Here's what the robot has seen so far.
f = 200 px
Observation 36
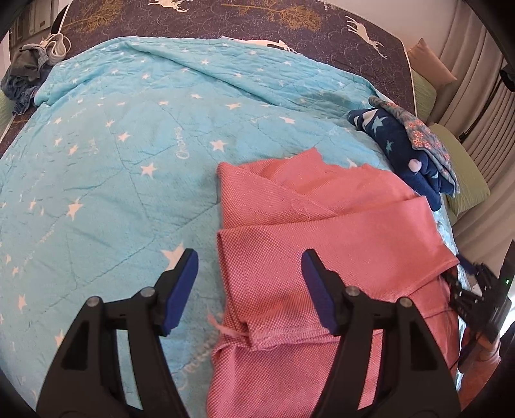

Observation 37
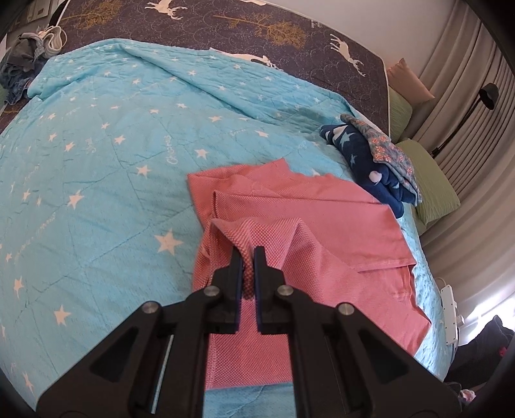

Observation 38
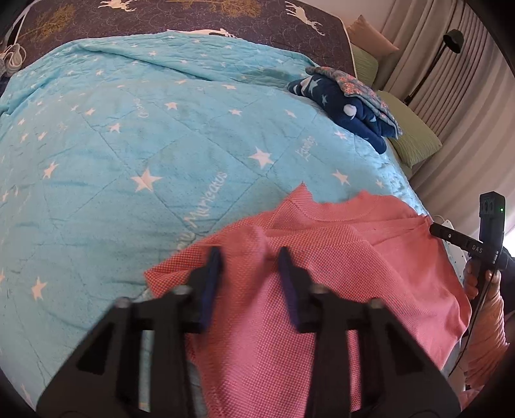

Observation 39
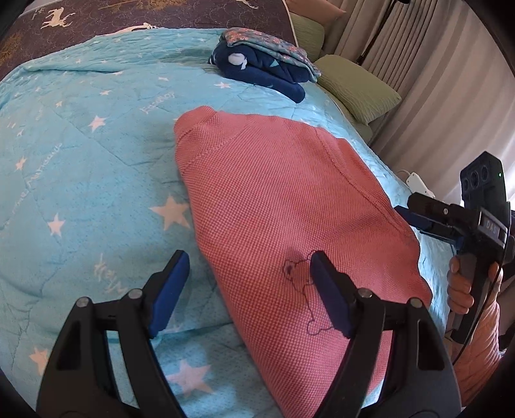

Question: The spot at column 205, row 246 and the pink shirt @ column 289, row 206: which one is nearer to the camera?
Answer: The spot at column 205, row 246.

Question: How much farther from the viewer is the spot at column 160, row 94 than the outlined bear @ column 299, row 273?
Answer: Approximately 135 millimeters.

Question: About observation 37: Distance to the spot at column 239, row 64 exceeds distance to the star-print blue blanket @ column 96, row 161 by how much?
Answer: Approximately 356 millimeters.

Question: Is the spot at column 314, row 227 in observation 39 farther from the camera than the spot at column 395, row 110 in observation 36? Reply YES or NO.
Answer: NO.

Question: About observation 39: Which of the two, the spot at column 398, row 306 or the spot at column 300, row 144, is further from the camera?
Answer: The spot at column 300, row 144.

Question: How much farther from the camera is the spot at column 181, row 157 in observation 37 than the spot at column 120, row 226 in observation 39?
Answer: 140 millimeters.

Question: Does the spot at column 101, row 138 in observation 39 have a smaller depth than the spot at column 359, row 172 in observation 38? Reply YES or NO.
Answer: YES.

